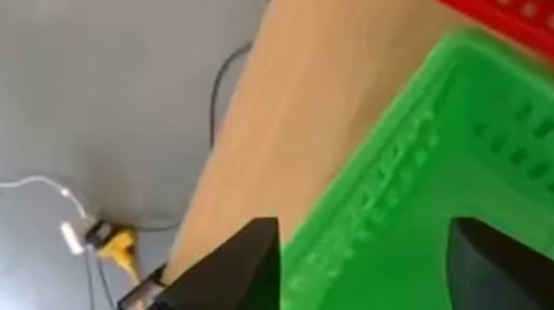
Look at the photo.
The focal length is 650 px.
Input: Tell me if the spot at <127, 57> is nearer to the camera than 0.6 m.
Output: nope
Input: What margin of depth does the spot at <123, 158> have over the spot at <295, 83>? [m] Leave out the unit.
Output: 1.34
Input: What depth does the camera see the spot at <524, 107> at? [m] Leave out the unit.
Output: 0.17
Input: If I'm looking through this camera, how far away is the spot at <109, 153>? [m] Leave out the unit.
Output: 1.60
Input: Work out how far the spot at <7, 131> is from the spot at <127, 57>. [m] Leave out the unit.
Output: 0.45
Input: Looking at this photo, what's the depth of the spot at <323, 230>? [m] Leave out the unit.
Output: 0.17
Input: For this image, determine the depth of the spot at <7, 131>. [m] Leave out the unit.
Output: 1.72
